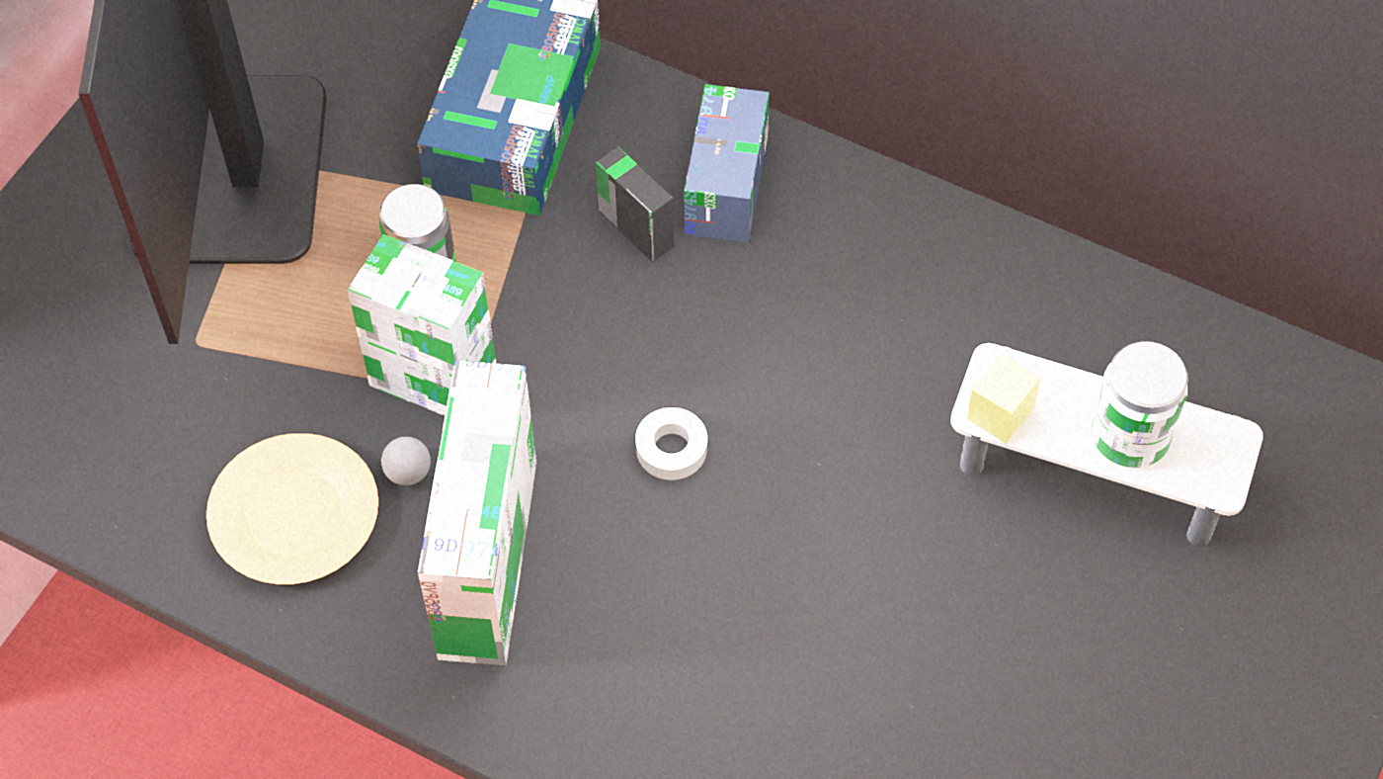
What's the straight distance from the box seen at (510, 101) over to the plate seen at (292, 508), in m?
approx. 0.44 m
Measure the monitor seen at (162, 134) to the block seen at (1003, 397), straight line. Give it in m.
approx. 0.74 m
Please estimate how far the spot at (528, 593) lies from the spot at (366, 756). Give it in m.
approx. 0.77 m
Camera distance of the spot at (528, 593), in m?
approx. 2.03 m
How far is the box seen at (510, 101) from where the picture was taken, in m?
approx. 2.21 m
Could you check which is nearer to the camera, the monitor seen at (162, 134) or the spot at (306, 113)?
the monitor seen at (162, 134)
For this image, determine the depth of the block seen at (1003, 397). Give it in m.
approx. 1.98 m
